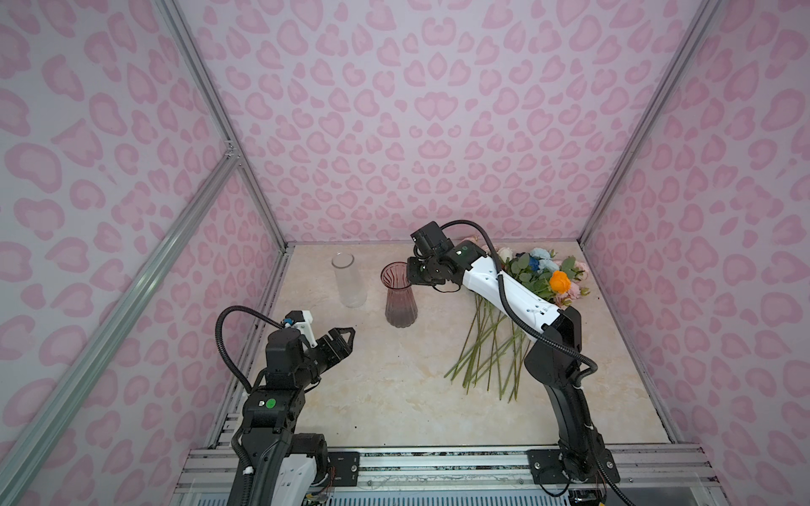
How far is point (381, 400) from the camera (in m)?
0.855
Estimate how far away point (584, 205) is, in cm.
115.1
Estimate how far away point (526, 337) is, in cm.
96.5
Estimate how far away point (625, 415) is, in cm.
83.1
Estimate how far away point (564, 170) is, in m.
1.042
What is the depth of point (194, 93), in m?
0.800
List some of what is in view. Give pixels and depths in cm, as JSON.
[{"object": "aluminium frame post", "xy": [610, 192], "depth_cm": 106.6}, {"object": "aluminium diagonal frame bar", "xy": [101, 337], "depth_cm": 54.1}, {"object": "tall clear ribbed glass vase", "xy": [342, 260], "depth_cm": 92.1}, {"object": "aluminium frame corner post", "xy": [206, 87], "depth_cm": 80.7}]
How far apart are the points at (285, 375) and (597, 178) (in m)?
1.098
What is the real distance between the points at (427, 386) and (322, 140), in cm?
79.0
